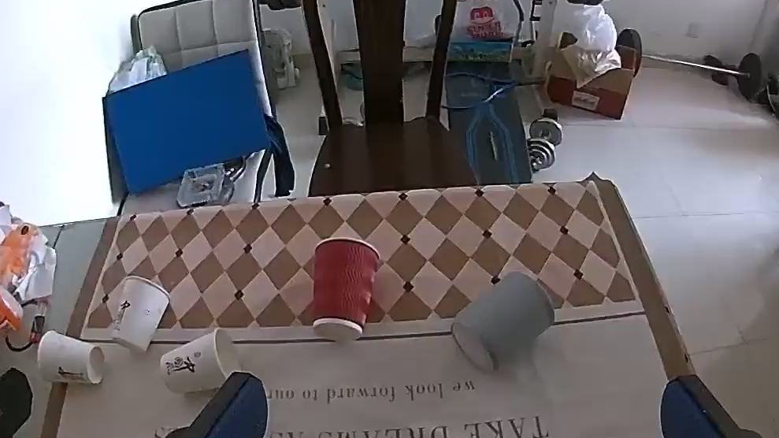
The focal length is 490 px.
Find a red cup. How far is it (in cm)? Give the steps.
Position in the image: (346, 264)
Edges: (346, 237), (346, 339)
Span in pixels = 339 − 237 = 102 px
Physical span ≈ 12.9 cm
Distance = focal length × physical span ÷ span in pixels = 490 × 12.9 ÷ 102 = 62.0 cm
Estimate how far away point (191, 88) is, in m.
1.12
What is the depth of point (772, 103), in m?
2.44
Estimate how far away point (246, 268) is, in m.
0.66
